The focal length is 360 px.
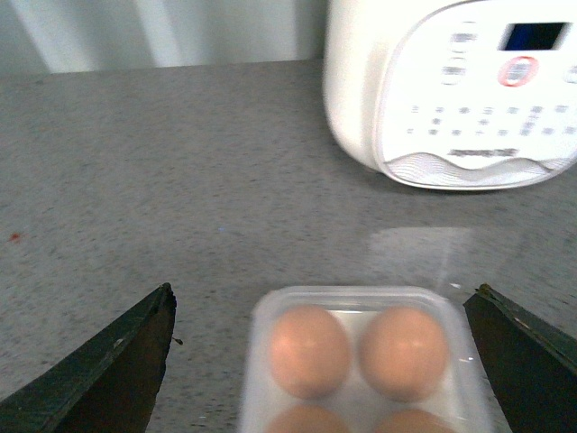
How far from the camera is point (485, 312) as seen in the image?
9.3cm

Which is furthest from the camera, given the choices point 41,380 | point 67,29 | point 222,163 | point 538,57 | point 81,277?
point 67,29

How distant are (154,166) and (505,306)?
323 mm

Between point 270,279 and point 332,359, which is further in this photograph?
point 270,279

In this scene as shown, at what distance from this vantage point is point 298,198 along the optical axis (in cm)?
30.5

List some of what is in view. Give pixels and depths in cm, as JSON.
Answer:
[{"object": "box", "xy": [361, 361], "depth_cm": 16.7}]

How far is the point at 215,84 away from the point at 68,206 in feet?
0.763

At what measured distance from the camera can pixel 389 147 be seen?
0.252 m

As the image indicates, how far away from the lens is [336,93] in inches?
11.18

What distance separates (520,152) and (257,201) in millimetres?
198

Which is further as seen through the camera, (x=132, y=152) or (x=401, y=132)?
(x=132, y=152)

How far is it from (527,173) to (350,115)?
137 mm

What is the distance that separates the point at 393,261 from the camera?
25.8cm

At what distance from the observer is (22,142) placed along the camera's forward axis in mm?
383

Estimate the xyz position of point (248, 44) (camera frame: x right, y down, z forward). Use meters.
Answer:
(-0.052, -0.233, 0.471)

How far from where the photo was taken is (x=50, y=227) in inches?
11.66

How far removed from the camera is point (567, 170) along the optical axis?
1.037 feet

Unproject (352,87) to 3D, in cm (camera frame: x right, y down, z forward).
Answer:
(4.6, -9.6, 25.7)
